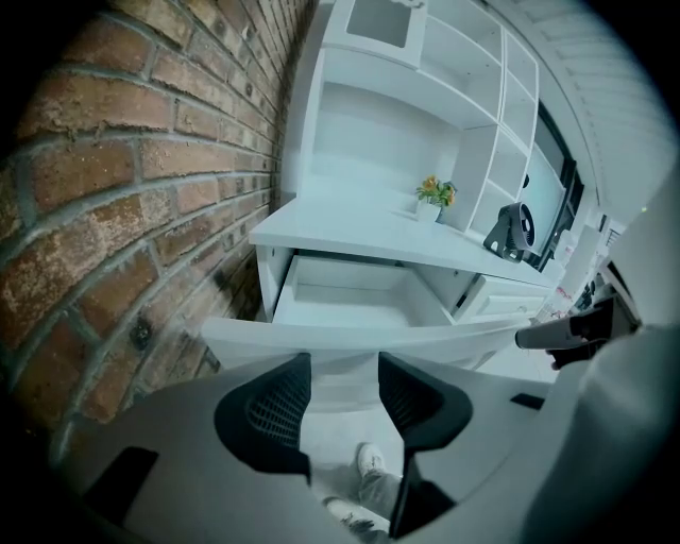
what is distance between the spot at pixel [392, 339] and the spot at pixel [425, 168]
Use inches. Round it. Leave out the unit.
38
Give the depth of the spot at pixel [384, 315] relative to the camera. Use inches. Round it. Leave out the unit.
13
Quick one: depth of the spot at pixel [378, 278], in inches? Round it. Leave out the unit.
18
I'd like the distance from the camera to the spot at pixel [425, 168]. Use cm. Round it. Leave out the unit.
72
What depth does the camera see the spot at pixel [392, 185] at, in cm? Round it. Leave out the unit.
76
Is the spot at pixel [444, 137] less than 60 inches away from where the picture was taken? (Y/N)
Y
